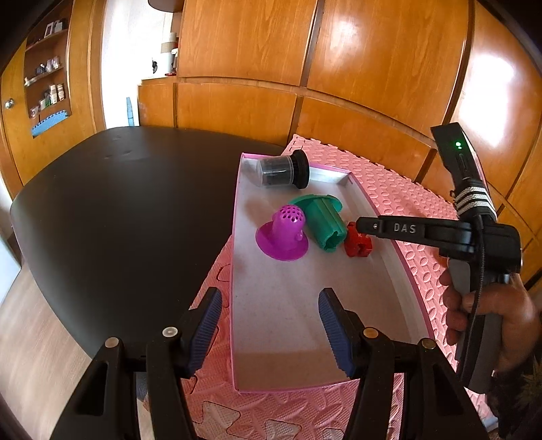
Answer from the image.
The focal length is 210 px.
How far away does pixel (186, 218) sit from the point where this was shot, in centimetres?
26.8
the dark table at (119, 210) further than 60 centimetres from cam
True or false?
false
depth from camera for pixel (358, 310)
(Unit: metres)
0.182
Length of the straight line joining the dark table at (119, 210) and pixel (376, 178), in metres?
0.500
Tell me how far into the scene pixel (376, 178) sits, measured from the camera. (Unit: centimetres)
40.7
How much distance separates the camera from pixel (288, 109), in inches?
18.0
